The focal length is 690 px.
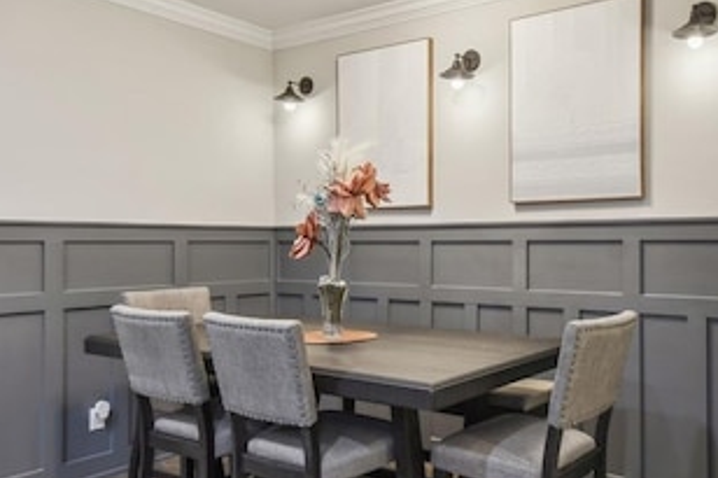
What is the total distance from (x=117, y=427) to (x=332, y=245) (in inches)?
73.8

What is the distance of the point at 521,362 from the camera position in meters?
2.23

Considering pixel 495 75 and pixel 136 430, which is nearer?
pixel 136 430

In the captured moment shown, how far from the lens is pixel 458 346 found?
2602mm

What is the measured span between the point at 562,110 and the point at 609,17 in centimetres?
49

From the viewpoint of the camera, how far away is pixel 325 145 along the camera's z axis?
441cm

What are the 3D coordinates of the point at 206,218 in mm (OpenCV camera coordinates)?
(-853, -130, 4378)

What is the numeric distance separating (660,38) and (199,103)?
2687 millimetres

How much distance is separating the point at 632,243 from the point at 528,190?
628 millimetres

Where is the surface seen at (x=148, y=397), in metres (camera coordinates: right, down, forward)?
(-0.72, 0.57, 2.70)

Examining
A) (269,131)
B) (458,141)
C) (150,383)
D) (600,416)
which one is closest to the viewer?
(600,416)

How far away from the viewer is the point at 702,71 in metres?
2.77

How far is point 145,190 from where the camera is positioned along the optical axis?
4.11 m

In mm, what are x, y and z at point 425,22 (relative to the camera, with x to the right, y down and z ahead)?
(399, -1226, 3871)

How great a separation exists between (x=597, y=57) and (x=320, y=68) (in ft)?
6.28

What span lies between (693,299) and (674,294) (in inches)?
3.5

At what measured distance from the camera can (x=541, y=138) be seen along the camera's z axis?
3318 millimetres

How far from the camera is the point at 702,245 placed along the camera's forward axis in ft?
9.07

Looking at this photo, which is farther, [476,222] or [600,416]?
[476,222]

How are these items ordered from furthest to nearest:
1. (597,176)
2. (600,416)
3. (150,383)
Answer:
(597,176), (150,383), (600,416)

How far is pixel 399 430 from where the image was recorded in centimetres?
227

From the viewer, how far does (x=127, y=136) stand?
402 centimetres

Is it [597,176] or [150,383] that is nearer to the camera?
[150,383]
